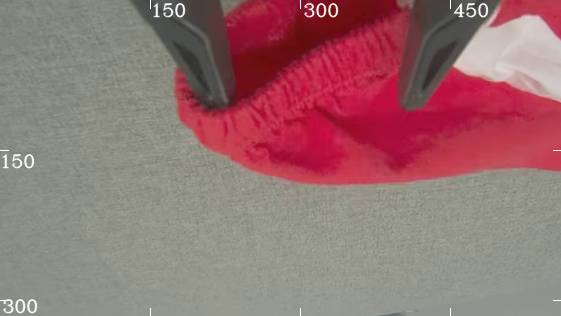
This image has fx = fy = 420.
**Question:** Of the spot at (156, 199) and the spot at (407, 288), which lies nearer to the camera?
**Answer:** Looks like the spot at (156, 199).

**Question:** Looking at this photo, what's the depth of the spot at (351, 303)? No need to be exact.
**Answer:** 31 centimeters.

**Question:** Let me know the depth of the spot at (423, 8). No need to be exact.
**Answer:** Its depth is about 8 centimeters.

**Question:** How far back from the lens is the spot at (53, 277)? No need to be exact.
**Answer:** It's roughly 26 centimeters from the lens.

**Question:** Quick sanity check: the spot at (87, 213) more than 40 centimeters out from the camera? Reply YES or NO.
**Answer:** NO.

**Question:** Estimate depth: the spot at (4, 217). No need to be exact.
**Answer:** It's 22 centimeters away.

